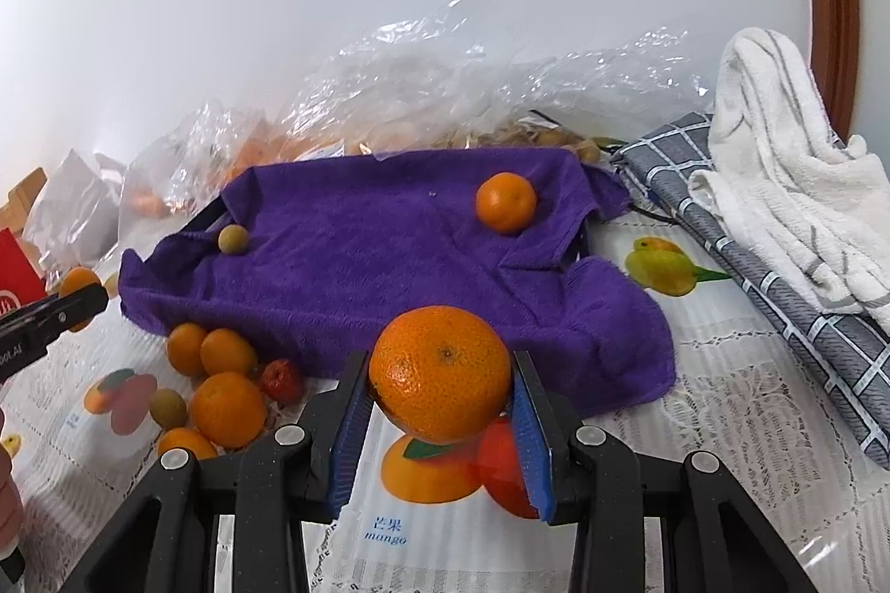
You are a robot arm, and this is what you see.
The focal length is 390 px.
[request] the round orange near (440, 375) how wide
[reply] 3.8 cm.
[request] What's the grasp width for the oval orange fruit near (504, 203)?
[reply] 4.2 cm.
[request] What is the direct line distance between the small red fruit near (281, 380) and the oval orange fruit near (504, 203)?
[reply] 17.6 cm.
